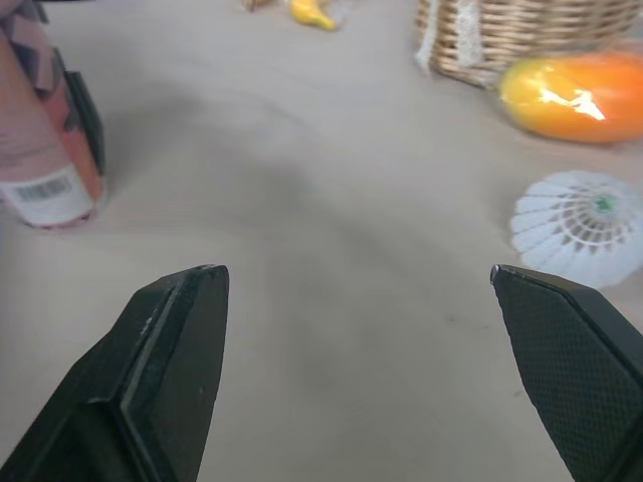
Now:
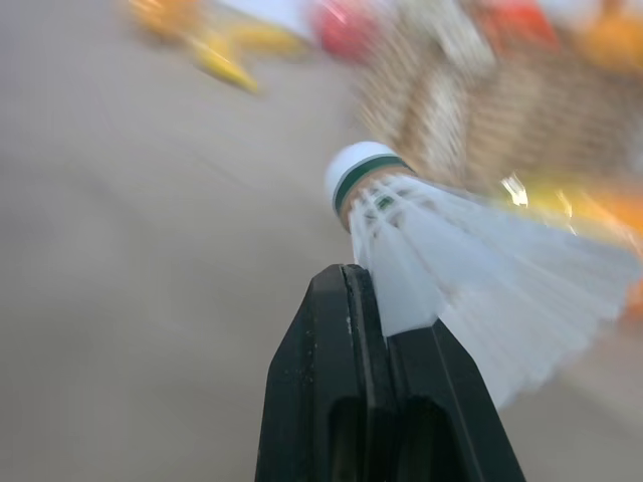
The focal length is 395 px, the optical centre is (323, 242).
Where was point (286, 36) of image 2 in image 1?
out of view
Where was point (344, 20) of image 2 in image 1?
out of view
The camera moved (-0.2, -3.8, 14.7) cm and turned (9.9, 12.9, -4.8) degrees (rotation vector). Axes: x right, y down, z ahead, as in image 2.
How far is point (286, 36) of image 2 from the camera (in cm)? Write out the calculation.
In image 1: out of view, so can't triangulate
Depth by eye ≈ 44.8 cm
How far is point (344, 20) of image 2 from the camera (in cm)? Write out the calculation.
In image 1: out of view, so can't triangulate
Depth by eye ≈ 44.8 cm
